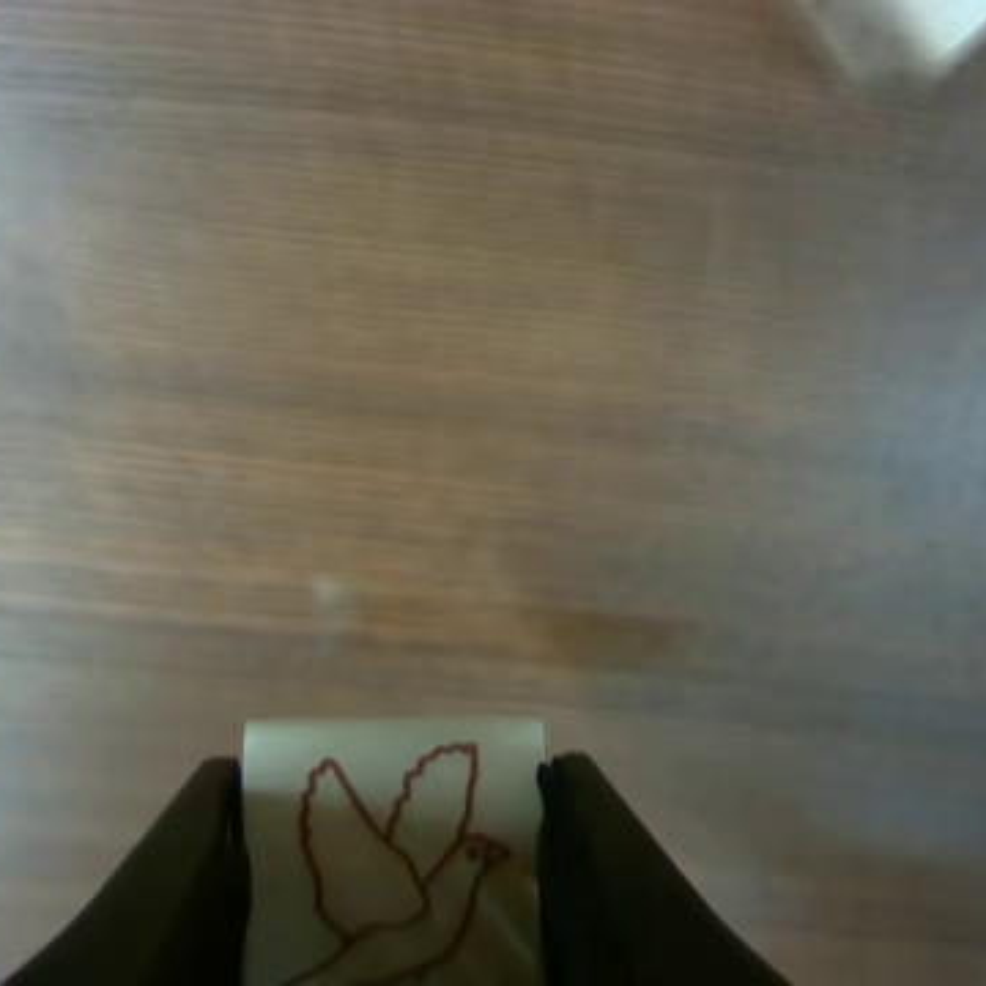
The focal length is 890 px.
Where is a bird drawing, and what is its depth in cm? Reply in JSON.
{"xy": [403, 864], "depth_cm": 8.4}
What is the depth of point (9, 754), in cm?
21.6
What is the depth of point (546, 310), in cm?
18.7
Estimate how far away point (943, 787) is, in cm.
23.1
